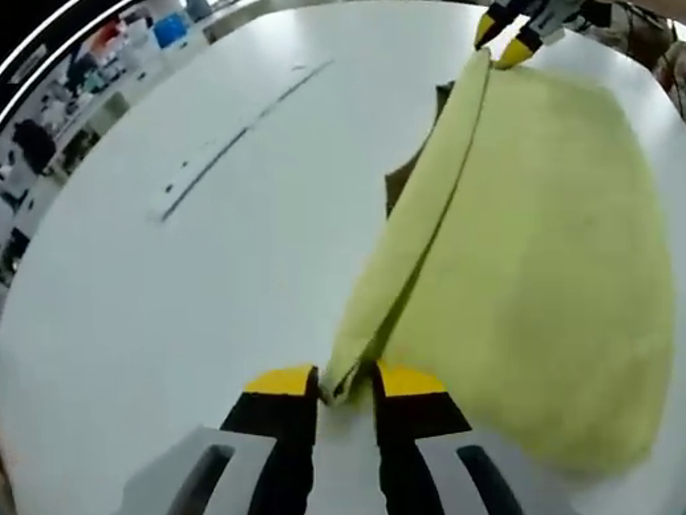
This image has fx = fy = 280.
I'd like the distance from the camera to point 327,146.
A: 0.216 metres B: 0.113 metres
=> A: 0.216 metres
Is the separation between the white table at pixel 171,294 and the camera under 0.07 metres?
A: No B: Yes
=> A: No
please estimate depth for point 141,48
A: 0.468 metres B: 1.189 metres C: 1.896 metres D: 0.746 metres
=> B: 1.189 metres
How far away from the viewer does point 354,388 sit?
A: 0.172 metres B: 0.243 metres C: 0.121 metres
=> C: 0.121 metres
In this picture, how far from the camera is point 484,205?
A: 0.157 metres B: 0.227 metres
=> A: 0.157 metres
Tell me the distance from the camera to point 305,181.
A: 0.201 metres B: 0.106 metres
=> A: 0.201 metres
Would you say point 159,333 sits under 0.084 metres away from the camera?
A: Yes B: No
=> B: No
Distance of point 293,266 from the lens?
A: 0.295 metres B: 0.168 metres
=> B: 0.168 metres
